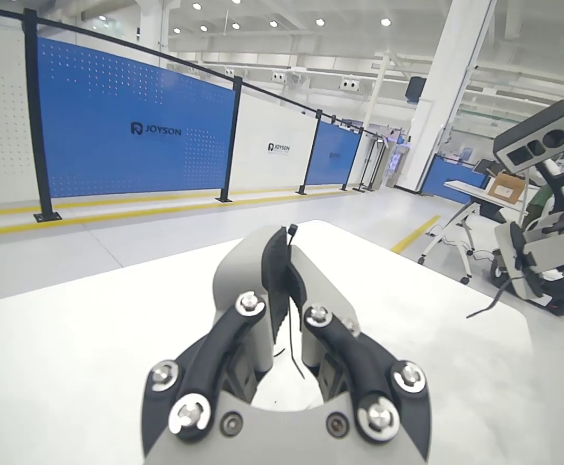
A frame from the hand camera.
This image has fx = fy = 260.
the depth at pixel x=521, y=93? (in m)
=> Roughly 4.25 m from the viewpoint.
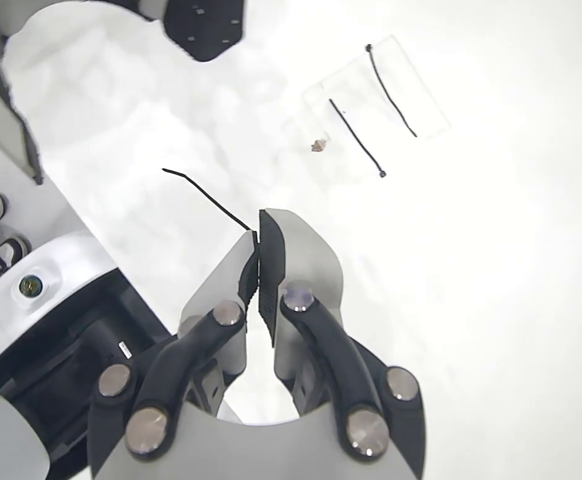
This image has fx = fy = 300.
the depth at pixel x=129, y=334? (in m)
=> Roughly 0.66 m from the viewpoint.
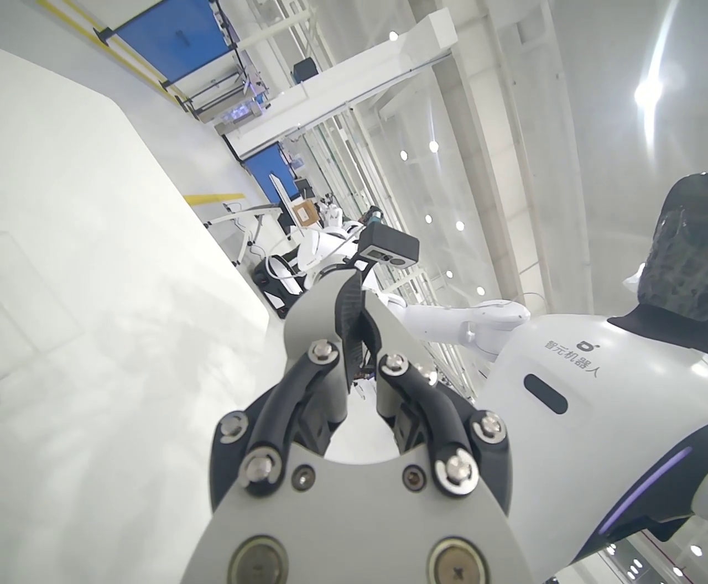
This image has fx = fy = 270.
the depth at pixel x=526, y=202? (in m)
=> Roughly 3.83 m from the viewpoint.
